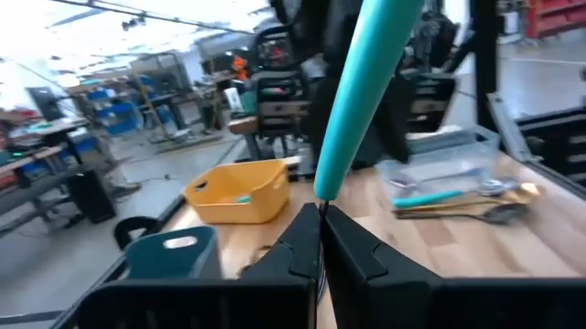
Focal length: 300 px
point column 26, row 81 camera depth - 12.1 feet
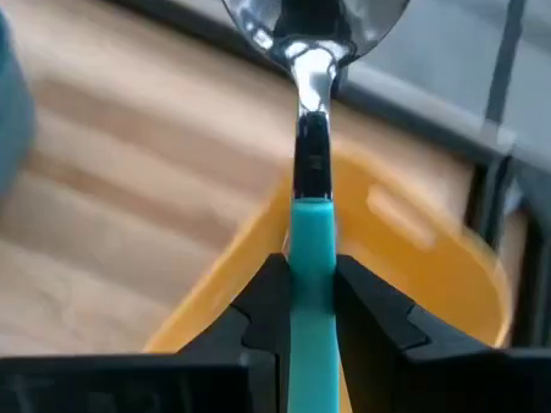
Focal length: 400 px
point column 237, row 222 camera depth - 0.9 feet
